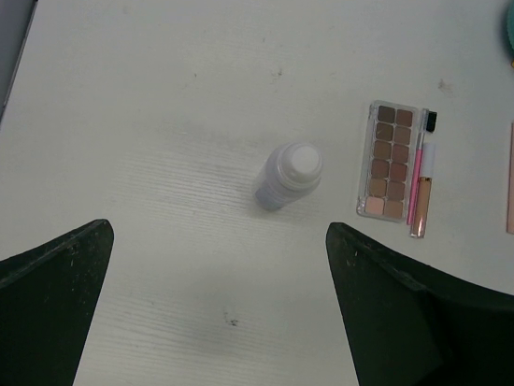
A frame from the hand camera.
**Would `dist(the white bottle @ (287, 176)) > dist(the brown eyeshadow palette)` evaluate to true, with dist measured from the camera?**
no

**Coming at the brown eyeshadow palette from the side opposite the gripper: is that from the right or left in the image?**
right

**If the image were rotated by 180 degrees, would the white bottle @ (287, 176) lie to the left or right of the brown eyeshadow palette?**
right

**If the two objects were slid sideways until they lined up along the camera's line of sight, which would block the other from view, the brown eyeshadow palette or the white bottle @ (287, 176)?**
the white bottle

